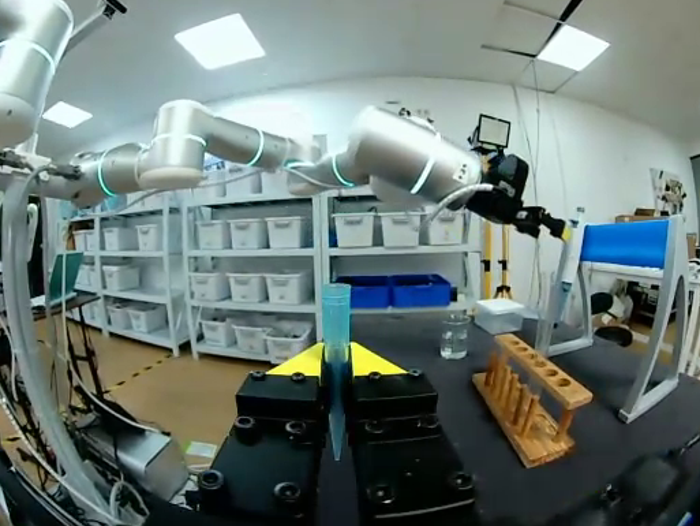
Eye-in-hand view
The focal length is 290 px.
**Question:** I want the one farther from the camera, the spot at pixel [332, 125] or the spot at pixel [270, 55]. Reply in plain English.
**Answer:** The spot at pixel [332, 125].

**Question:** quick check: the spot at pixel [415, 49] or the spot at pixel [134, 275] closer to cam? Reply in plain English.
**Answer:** The spot at pixel [415, 49] is closer.

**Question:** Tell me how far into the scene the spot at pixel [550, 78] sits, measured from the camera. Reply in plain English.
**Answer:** I'd estimate 2.02 metres.

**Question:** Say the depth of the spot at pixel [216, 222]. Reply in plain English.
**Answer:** 2.15 metres from the camera.

